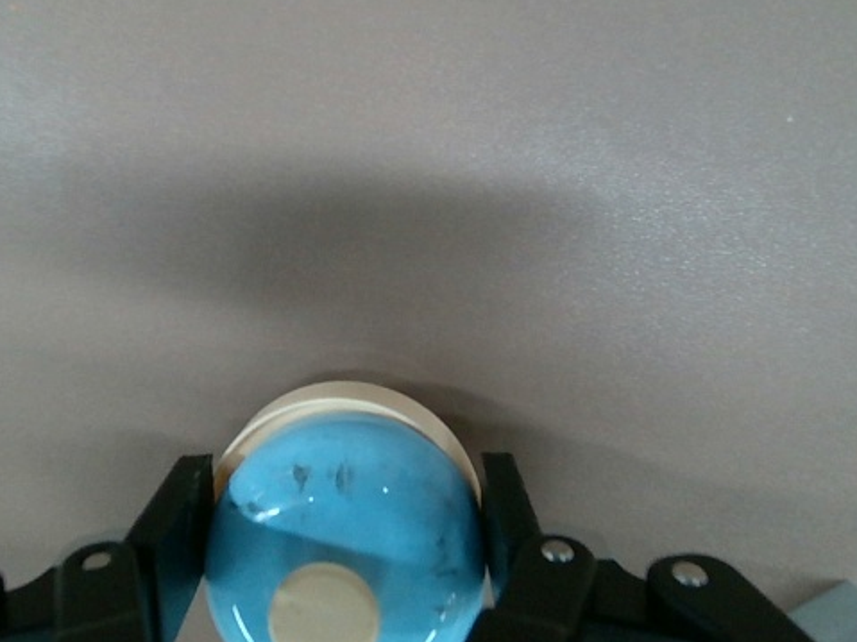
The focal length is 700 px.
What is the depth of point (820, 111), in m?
0.164
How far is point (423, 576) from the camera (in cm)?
12.5
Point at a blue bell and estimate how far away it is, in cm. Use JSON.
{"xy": [344, 533], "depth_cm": 12.5}
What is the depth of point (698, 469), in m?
0.168
